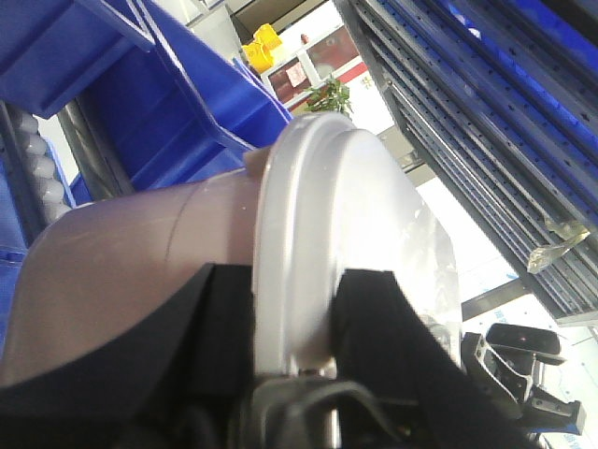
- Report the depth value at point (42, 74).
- Approximately 53.8 centimeters
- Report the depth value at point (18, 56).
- Approximately 48.9 centimeters
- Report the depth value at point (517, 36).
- Approximately 57.0 centimeters
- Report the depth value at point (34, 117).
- Approximately 59.9 centimeters
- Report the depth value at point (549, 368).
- Approximately 39.3 centimeters
